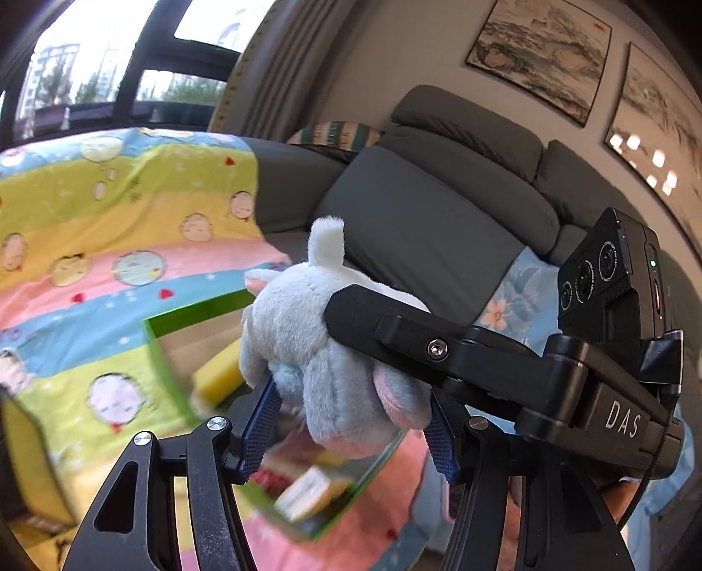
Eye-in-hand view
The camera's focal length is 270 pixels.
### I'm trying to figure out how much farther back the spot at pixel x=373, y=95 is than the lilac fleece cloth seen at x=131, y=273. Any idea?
not visible

### Is it the spot at pixel x=420, y=283 or the spot at pixel x=266, y=319 that's farther from the camera?
the spot at pixel x=420, y=283

### does the spot at pixel x=291, y=99 sit closer to the lens than the grey sofa seen at x=439, y=211 does
True or false?
false

### Which is nearest the camera out of the spot at pixel x=463, y=93 and the spot at pixel x=322, y=236?
the spot at pixel x=322, y=236

